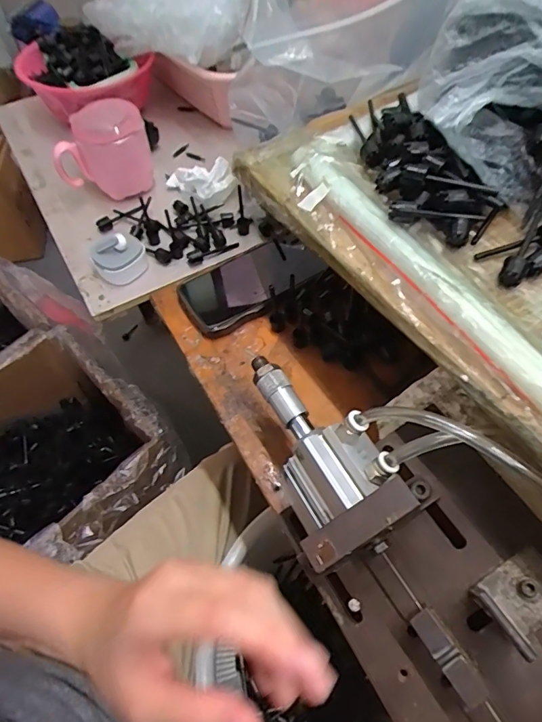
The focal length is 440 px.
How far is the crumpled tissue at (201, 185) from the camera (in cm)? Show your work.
Edge pixels: (166, 186), (231, 168)
True size ≈ 8.3 cm
Size in pixels = √((231 - 166)² + (186 - 168)²) = 67 px
Distance from the camera = focal length · true size / size in pixels = 440 · 8.3 / 67 = 54.5 cm
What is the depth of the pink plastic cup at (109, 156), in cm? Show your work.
Edge pixels: (115, 98), (115, 200)
True size ≈ 12.4 cm
Size in pixels = 200 - 98 = 102 px
Distance from the camera = focal length · true size / size in pixels = 440 · 12.4 / 102 = 53.5 cm
